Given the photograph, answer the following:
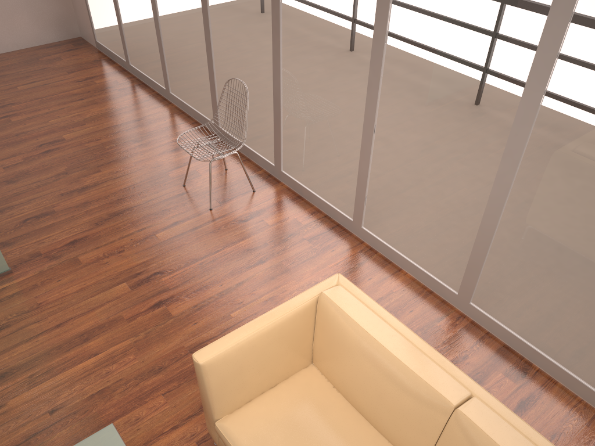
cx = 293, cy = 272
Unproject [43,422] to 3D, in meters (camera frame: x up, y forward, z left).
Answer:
(-0.83, 2.84, 1.38)

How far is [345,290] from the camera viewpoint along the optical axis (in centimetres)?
246

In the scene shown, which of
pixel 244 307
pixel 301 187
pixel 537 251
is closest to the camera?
pixel 537 251

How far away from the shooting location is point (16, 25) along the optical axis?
266 inches

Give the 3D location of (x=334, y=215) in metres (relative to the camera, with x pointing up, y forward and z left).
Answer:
(0.46, 4.17, -0.33)

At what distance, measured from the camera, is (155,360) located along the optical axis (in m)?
3.16

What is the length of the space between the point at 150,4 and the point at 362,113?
308cm

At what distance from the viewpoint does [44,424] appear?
2832 mm

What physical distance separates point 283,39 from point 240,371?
2583mm

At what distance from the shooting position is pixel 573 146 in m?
2.40

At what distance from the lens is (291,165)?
172 inches

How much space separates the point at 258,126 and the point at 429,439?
10.6ft

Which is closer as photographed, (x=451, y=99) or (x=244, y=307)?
(x=451, y=99)

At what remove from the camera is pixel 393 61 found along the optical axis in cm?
303

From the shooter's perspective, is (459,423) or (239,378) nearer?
(459,423)

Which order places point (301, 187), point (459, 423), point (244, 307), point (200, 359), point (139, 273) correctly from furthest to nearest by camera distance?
point (301, 187), point (139, 273), point (244, 307), point (200, 359), point (459, 423)

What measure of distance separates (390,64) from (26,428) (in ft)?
9.63

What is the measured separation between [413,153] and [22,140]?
3998 mm

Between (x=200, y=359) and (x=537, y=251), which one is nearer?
(x=200, y=359)

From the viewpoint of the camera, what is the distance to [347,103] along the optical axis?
3.50 m

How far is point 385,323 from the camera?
2.31 metres

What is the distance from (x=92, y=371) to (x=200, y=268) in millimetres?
1067

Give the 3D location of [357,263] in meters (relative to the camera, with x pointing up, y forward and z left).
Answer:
(0.07, 3.82, -0.48)
